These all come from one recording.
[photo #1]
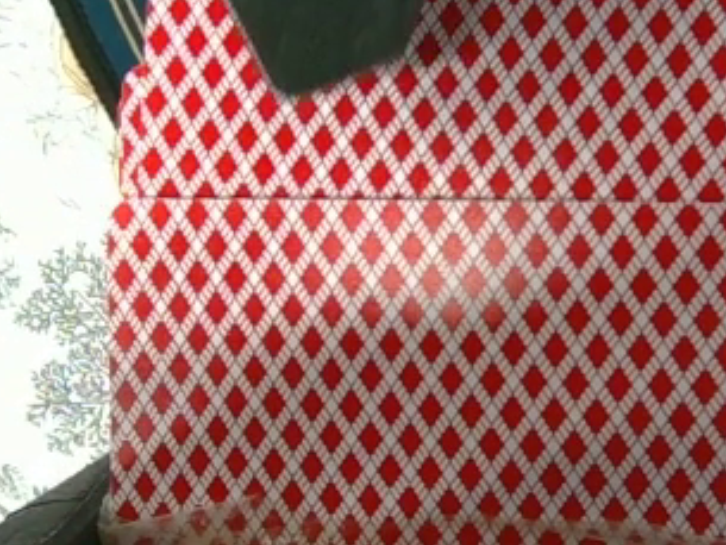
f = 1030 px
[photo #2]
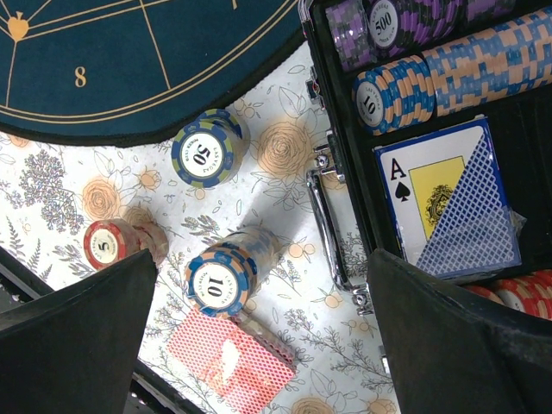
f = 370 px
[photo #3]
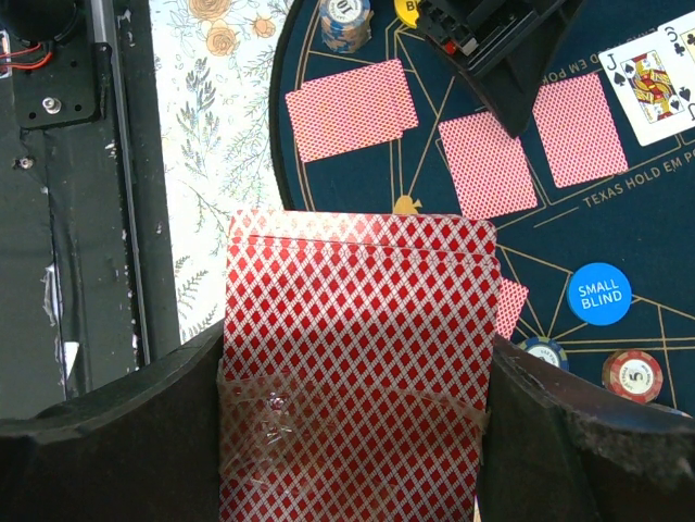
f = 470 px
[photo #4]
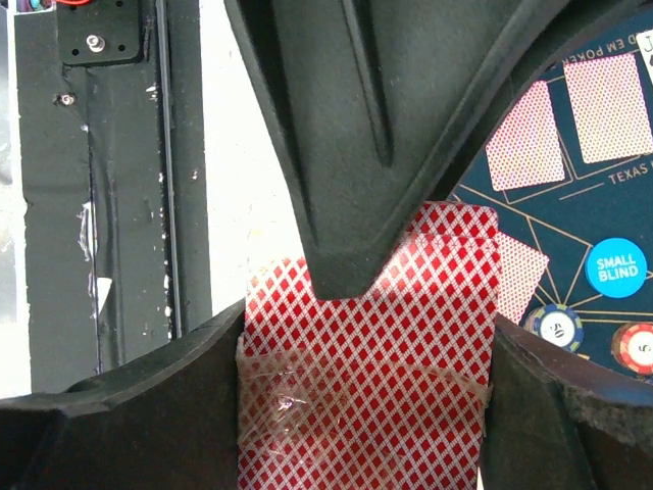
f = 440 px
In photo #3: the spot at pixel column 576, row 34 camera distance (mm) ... 401
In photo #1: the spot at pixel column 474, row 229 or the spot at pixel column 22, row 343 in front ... spot at pixel column 474, row 229
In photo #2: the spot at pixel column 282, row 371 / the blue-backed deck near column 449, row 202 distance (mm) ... 170
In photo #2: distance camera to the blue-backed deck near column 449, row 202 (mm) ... 232
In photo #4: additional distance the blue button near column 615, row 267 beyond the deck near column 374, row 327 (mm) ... 239
